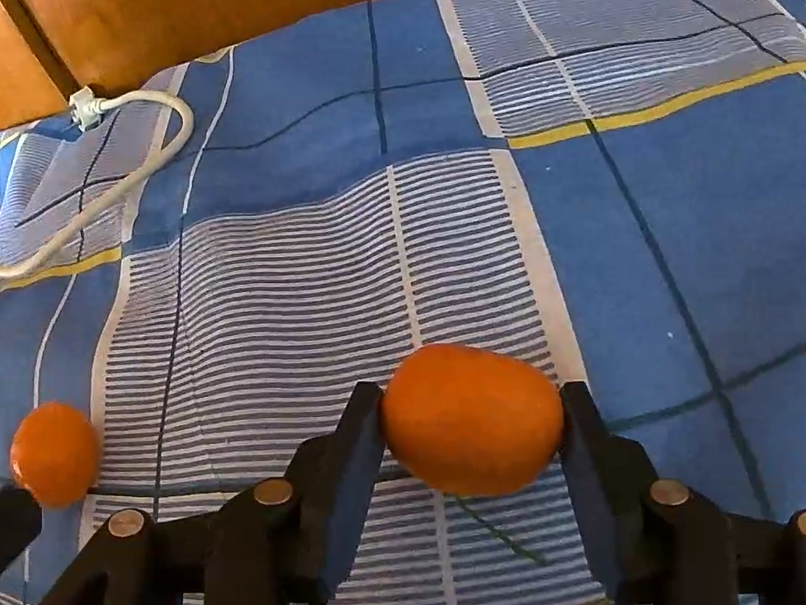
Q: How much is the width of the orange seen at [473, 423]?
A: roughly 4 centimetres
